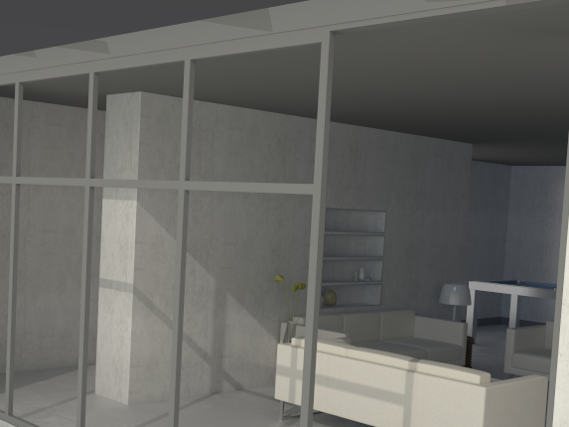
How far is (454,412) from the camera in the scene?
565 centimetres

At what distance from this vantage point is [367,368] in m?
6.17

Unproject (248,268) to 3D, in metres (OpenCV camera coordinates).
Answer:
(-0.32, 0.49, 7.86)

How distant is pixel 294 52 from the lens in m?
4.88

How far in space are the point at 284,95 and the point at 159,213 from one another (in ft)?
4.59

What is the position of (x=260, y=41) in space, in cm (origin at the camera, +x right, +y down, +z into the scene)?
(-12, -86, 446)

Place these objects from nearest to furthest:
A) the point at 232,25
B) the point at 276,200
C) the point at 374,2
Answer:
the point at 374,2 → the point at 232,25 → the point at 276,200

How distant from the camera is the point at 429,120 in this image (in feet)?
26.2

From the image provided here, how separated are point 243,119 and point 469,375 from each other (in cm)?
320

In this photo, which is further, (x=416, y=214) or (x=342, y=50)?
(x=416, y=214)

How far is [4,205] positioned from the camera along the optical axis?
794 cm

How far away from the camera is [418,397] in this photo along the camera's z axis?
5.85m

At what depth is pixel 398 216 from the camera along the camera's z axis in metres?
9.34

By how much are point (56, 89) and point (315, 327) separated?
3.92 meters

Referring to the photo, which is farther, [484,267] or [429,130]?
[484,267]

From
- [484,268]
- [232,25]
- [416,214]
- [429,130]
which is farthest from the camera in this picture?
[484,268]

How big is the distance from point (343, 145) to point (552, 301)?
6150mm

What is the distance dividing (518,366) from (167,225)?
3.71 meters

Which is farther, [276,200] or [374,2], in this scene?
[276,200]

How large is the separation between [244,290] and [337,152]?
1729mm

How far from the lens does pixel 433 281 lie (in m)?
9.84

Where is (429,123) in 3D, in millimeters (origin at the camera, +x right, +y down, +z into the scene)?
(1342, -828, 8249)

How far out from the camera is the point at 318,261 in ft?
13.6
